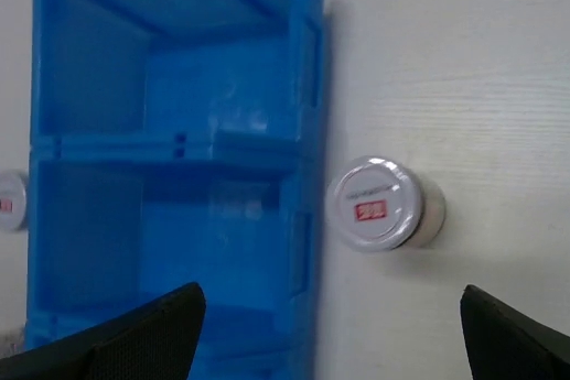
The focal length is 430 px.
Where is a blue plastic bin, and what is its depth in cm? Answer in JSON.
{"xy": [147, 57], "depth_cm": 45.4}
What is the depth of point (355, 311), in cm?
38.0
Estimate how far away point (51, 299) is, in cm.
38.7
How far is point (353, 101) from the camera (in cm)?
37.6
